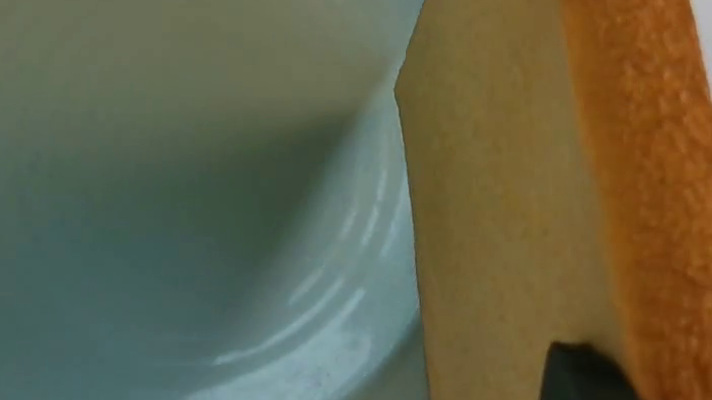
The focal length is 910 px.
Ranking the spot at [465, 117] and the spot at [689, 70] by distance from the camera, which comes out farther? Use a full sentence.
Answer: Between the spot at [465, 117] and the spot at [689, 70], the greater distance from the camera belongs to the spot at [465, 117].
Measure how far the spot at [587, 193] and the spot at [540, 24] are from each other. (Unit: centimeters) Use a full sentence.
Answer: Taking depth into account, the spot at [587, 193] and the spot at [540, 24] are 2.5 centimeters apart.
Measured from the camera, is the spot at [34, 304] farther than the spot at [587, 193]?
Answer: yes
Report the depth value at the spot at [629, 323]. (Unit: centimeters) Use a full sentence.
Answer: The depth of the spot at [629, 323] is 9.6 centimeters.
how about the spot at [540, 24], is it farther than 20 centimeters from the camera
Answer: no
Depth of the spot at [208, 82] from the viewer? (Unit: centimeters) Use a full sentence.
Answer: Measured from the camera, the spot at [208, 82] is 20.9 centimeters away.
